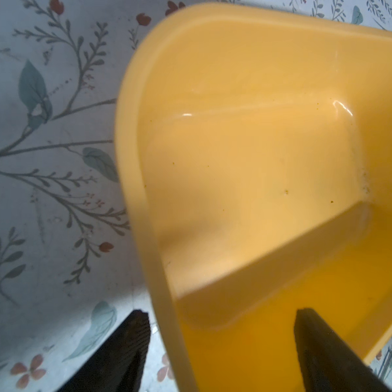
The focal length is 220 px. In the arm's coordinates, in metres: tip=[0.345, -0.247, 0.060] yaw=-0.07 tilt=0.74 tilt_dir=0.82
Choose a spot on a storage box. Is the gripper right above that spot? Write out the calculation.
Storage box: at (263, 162)
Spot straight below the gripper: (185, 292)
Gap right in the image ≈ 0.058 m
Gap up in the image ≈ 0.078 m
Image right, in the arm's axes = (cos(yaw), sin(yaw)) = (cos(-0.07), sin(-0.07)) = (0.998, -0.070)
Image up, in the arm's axes = (-sin(yaw), cos(yaw)) = (0.070, 0.998)
Move = gap right * image right + gap up * image up = 0.058 * (0.998, -0.070) + 0.078 * (0.070, 0.998) = (0.063, 0.074) m
Goal = tip + move = (0.345, -0.247) + (0.063, 0.074) = (0.408, -0.173) m
Length of the move = sqrt(0.063^2 + 0.074^2) = 0.097 m
Lined up (within 0.02 m)? 0.097 >= 0.02, so no
